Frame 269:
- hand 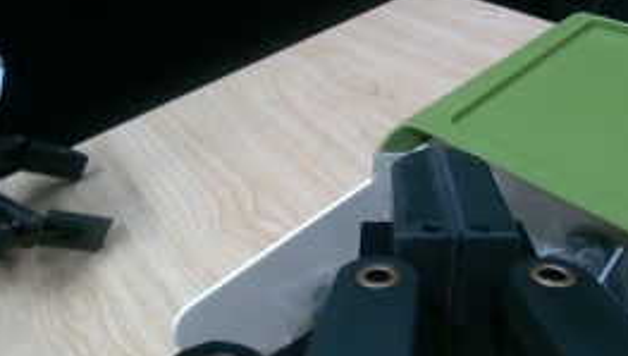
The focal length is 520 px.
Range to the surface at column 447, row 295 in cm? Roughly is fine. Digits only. 8
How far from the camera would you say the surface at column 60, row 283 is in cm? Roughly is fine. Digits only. 36
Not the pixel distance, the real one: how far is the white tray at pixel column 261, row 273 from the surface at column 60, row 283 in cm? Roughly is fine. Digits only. 23
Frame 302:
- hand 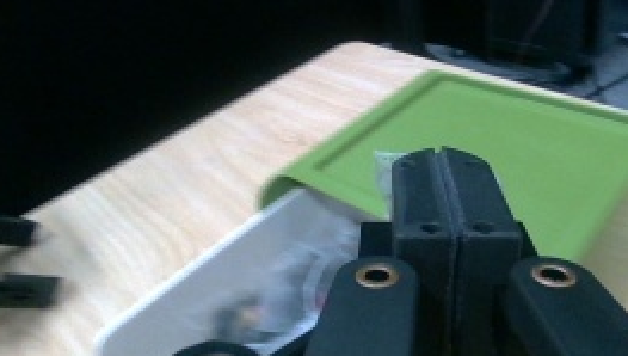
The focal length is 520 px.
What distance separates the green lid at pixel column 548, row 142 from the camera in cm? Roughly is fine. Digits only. 23
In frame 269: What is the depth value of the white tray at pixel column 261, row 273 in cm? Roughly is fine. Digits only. 18
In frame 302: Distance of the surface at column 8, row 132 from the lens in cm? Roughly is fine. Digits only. 98
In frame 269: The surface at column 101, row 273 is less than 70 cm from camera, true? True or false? True.
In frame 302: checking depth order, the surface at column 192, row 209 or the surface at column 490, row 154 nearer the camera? surface at column 490, row 154
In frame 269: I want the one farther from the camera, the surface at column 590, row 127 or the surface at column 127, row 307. surface at column 127, row 307
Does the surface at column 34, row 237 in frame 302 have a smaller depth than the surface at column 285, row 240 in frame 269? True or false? False.
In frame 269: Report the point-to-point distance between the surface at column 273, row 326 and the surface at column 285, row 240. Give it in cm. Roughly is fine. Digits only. 3
